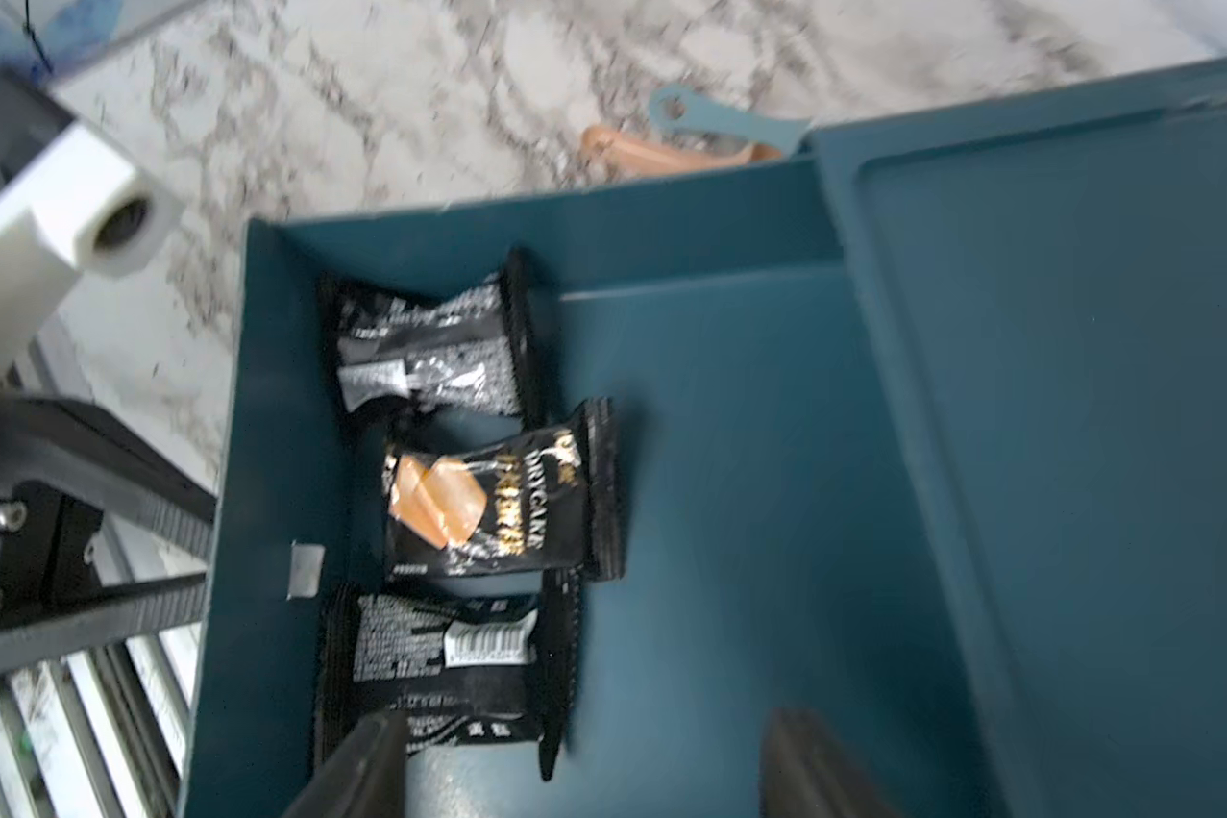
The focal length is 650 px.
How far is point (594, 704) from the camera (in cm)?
19.4
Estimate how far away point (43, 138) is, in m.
0.160
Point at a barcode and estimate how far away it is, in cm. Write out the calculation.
Pixel: (473, 642)
Opposite edges: (444, 641), (528, 638)
Apparent size = sqrt((528 - 444)^2 + (641 - 638)^2) = 84 px
Physical size: about 2.5 cm
Depth = focal length * physical size / apparent size = 650 * 2.5 / 84 = 19.3 cm
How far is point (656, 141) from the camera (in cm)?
42.0
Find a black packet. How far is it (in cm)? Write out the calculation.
Pixel: (518, 506)
Opposite edges: (387, 501), (619, 487)
Apparent size = sqrt((619 - 387)^2 + (501 - 487)^2) = 232 px
Physical size: about 7.2 cm
Depth = focal length * physical size / apparent size = 650 * 7.2 / 232 = 20.2 cm
